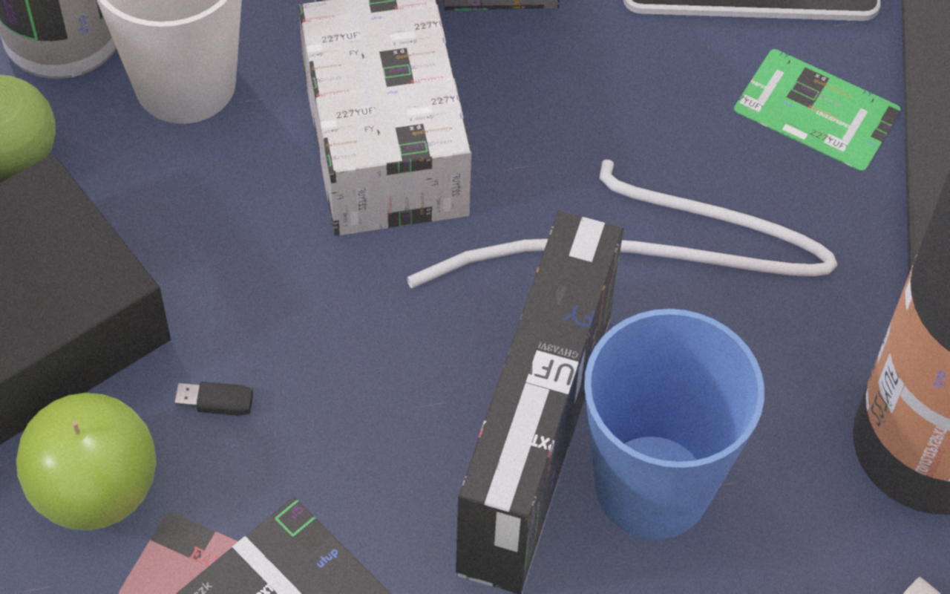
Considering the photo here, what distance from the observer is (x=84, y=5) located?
3.880 ft

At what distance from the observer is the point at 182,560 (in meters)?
1.076

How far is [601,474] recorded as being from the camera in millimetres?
1051

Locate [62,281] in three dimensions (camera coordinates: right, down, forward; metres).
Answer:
(-0.218, -0.008, 1.095)

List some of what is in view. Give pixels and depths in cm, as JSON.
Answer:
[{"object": "box", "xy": [385, 113], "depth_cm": 114.6}]

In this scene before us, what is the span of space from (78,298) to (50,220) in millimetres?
52

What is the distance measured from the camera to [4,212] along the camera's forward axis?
3.663 feet

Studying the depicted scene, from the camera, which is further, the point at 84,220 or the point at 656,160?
the point at 656,160

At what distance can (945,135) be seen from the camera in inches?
47.71

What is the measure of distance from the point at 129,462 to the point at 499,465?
7.53 inches

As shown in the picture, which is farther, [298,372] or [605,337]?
[298,372]

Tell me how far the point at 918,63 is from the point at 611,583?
1.257 ft

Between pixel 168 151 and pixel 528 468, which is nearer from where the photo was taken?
pixel 528 468

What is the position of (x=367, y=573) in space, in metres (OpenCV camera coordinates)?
(-0.045, 0.115, 0.865)

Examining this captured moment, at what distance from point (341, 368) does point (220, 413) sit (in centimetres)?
7.1

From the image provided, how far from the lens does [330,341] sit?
1.146 metres

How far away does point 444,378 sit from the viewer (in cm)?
113.6

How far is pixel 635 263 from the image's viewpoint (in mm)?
1176
